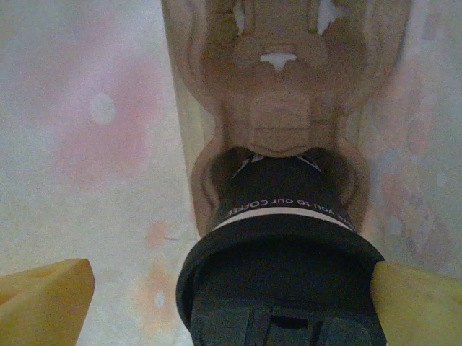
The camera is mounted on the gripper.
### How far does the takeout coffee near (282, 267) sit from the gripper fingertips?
~16 mm

